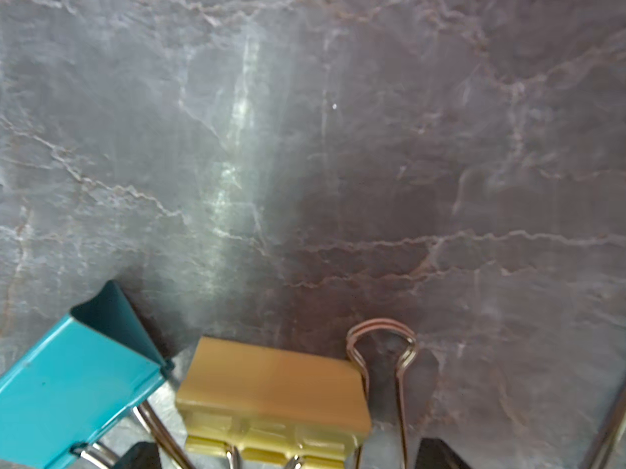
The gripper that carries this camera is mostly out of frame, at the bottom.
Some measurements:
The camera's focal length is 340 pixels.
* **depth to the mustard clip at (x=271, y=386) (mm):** 96
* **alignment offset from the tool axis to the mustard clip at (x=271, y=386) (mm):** left: 4, up: 18
